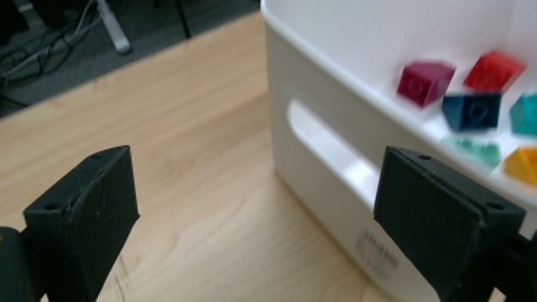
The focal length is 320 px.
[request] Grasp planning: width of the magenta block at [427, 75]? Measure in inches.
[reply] 1.6 inches
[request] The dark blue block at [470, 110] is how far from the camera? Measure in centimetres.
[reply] 26.3 centimetres
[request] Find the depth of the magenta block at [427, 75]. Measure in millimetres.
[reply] 277 millimetres
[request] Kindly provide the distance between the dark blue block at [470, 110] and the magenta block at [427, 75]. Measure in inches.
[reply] 1.8 inches
